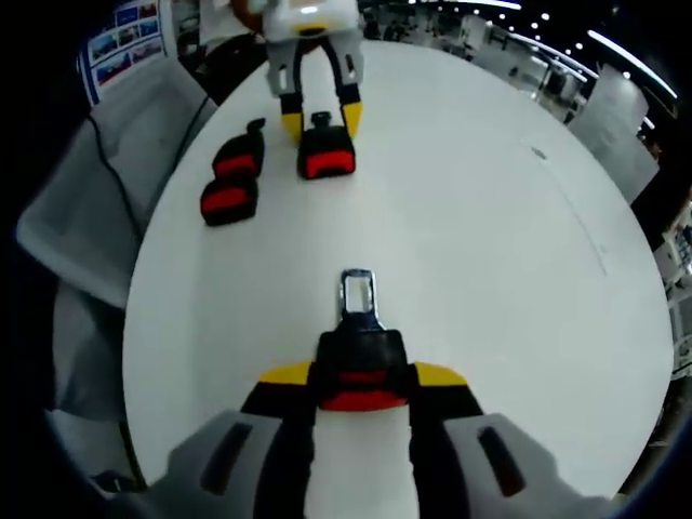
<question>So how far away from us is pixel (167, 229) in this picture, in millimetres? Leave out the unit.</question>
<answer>182</answer>
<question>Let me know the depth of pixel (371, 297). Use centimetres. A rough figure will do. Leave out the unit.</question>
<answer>15</answer>
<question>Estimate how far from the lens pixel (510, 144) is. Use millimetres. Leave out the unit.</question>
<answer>288</answer>
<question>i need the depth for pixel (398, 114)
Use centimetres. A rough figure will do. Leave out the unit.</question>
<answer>29</answer>
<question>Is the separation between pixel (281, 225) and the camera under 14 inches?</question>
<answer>yes</answer>
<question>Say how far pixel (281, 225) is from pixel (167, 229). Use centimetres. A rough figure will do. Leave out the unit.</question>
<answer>14</answer>
